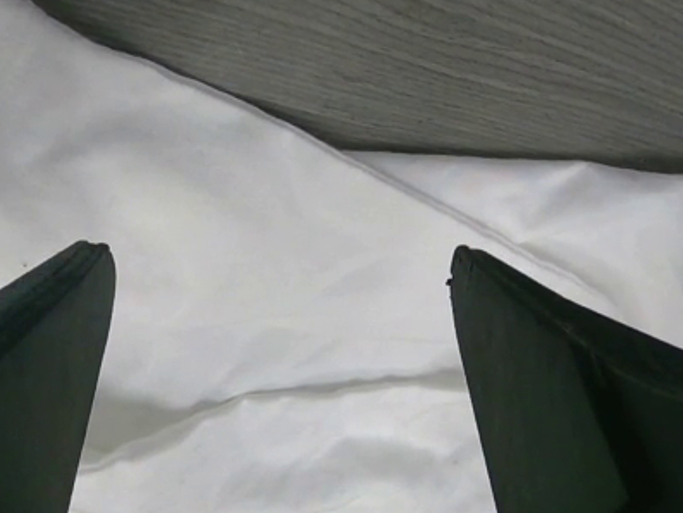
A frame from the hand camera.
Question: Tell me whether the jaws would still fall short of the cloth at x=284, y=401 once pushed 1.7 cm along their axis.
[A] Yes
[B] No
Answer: [A]

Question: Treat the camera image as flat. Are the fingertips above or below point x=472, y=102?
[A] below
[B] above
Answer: [A]

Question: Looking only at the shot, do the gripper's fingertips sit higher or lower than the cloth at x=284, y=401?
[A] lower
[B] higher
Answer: [B]

